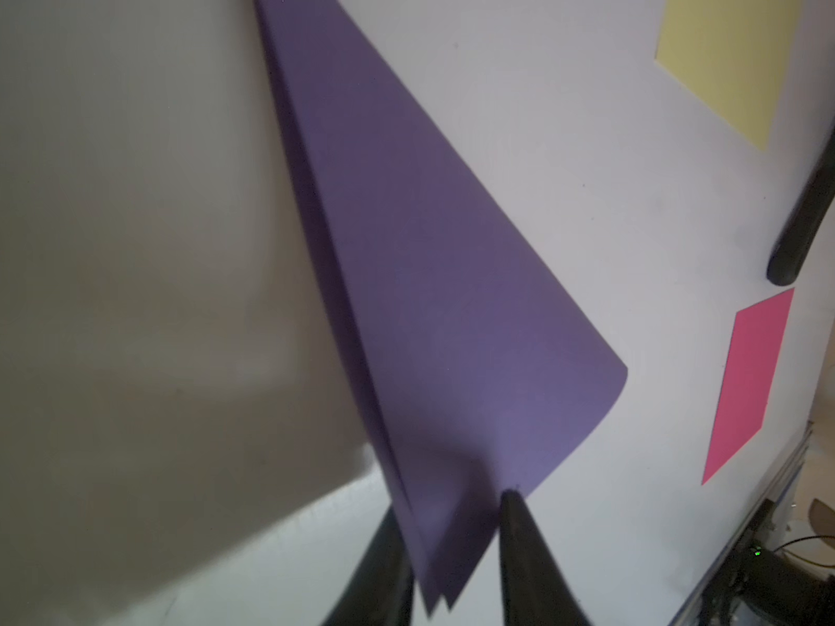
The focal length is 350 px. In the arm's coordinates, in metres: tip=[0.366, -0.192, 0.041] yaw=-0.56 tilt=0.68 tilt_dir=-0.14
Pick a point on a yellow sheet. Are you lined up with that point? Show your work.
Yellow sheet: at (723, 50)
Where the gripper would land if lowered vertically: (459, 510)
Offset right in the image: about 0.169 m
Offset up in the image: about 0.150 m
Image right, in the arm's axes = (cos(yaw), sin(yaw)) = (cos(-0.56), sin(-0.56)) = (0.847, -0.531)
Image up, in the arm's axes = (-sin(yaw), cos(yaw)) = (0.531, 0.847)
Move = offset right * image right + offset up * image up = 0.169 * (0.847, -0.531) + 0.150 * (0.531, 0.847) = (0.223, 0.037) m
Goal = tip + move = (0.366, -0.192) + (0.223, 0.037) = (0.589, -0.155) m
Length of the move = sqrt(0.223^2 + 0.037^2) = 0.226 m
Lined up (within 0.02 m)? 0.226 >= 0.02, so no
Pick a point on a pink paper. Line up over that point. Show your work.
Pink paper: at (758, 329)
Where the gripper would land if lowered vertically: (459, 510)
Offset right in the image: about 0.330 m
Offset up in the image: about -0.008 m (measured in the arm's xy plane; from this camera angle, the point appears above the landing spot)
Image right, in the arm's axes = (cos(yaw), sin(yaw)) = (cos(-0.56), sin(-0.56)) = (0.847, -0.531)
Image up, in the arm's axes = (-sin(yaw), cos(yaw)) = (0.531, 0.847)
Move = offset right * image right + offset up * image up = 0.330 * (0.847, -0.531) + (-0.008) * (0.531, 0.847) = (0.275, -0.182) m
Goal = tip + move = (0.366, -0.192) + (0.275, -0.182) = (0.641, -0.374) m
Length of the move = sqrt(0.275^2 + (-0.182)^2) = 0.330 m
Lined up to begin with (within 0.02 m)? 0.330 >= 0.02, so no
